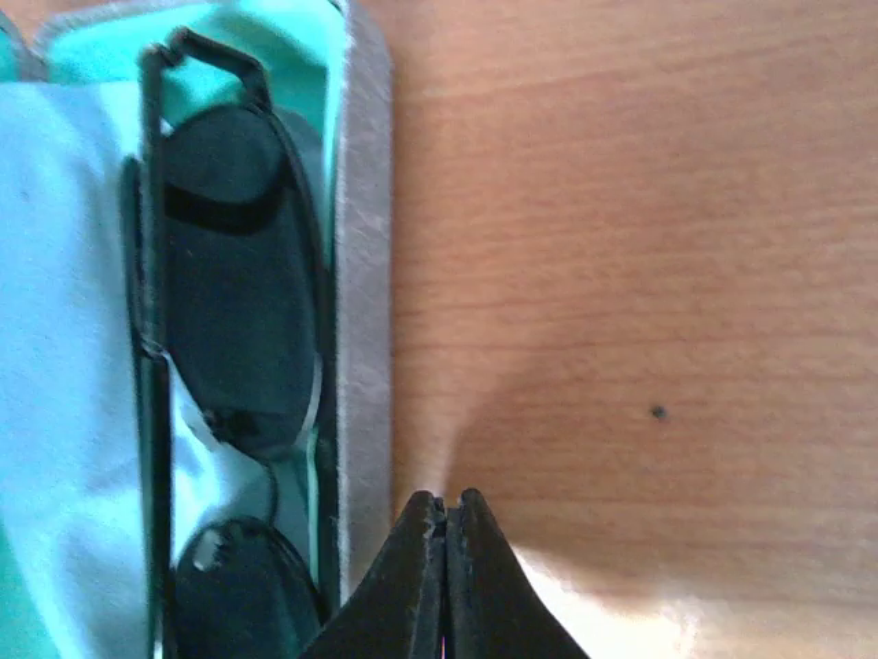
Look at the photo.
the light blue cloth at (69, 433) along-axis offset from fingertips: 1.1 centimetres
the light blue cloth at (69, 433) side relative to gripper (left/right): left
